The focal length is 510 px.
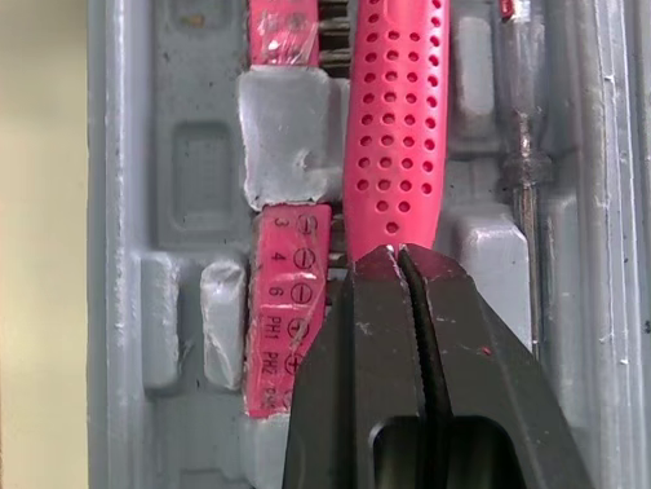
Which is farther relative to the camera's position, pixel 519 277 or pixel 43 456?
pixel 43 456

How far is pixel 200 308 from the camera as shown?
12.2 cm

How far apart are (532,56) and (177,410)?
0.119 meters

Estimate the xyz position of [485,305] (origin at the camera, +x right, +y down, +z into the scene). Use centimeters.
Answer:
(2.4, 0.9, 7.3)

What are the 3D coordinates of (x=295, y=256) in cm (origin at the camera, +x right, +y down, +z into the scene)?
(-0.6, 0.3, 11.5)

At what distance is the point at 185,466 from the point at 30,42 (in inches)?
4.64

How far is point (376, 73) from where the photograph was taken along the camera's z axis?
11.0 centimetres

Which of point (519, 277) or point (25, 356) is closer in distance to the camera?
point (519, 277)

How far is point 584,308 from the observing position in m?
0.112

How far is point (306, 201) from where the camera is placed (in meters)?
0.116

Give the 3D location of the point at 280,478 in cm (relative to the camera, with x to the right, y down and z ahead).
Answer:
(-1.0, 5.2, 11.6)

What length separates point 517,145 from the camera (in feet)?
0.389

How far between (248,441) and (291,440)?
0.203ft

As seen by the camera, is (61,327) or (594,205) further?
(61,327)

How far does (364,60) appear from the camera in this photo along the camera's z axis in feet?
0.365

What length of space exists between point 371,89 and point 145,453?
0.096 m

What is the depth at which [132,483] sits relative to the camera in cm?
11.6

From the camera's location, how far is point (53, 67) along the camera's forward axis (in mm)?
138

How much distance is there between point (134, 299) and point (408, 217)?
0.208ft

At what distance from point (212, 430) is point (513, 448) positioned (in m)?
0.085

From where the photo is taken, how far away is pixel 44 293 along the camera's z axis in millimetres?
140
